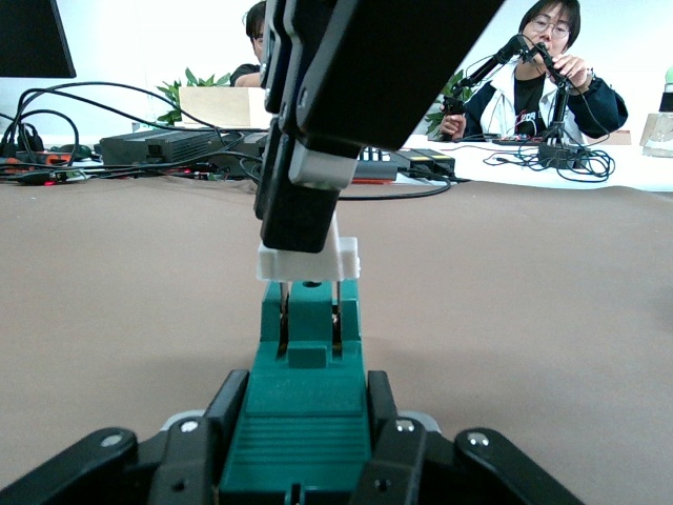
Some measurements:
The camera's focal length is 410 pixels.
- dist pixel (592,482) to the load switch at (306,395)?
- 107 mm
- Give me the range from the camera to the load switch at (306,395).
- 142 mm
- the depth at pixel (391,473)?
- 89 mm
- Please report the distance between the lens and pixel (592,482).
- 145 mm
